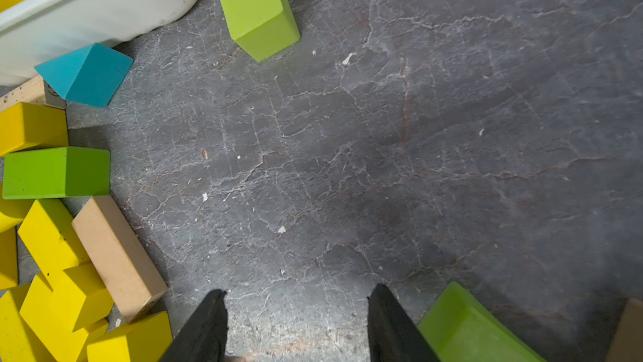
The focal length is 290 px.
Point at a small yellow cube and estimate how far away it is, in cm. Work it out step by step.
Position in the image: (29, 125)
Edge pixels: (25, 103), (33, 148)
Size in the image = √((33 − 25)² + (148 − 103)²) = 46 px
Physical size ≈ 3.0 cm
Depth = focal length × physical size / size in the image = 290 × 3.0 / 46 = 18.9 cm
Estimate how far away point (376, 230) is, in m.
0.146
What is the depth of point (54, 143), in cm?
20.8
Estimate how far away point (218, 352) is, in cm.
8.9
